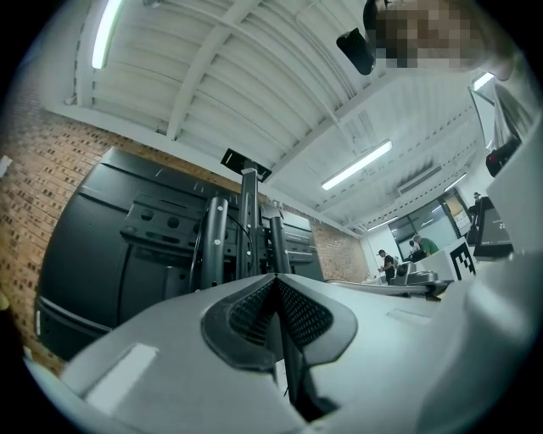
the black screen stand at <248, 225> camera range - 0.4 m
range to the spot at <176, 155> - 1.1 m
the spot at <316, 131> distance from viewpoint - 1.5 m
range to the spot at <382, 204> - 3.2 m
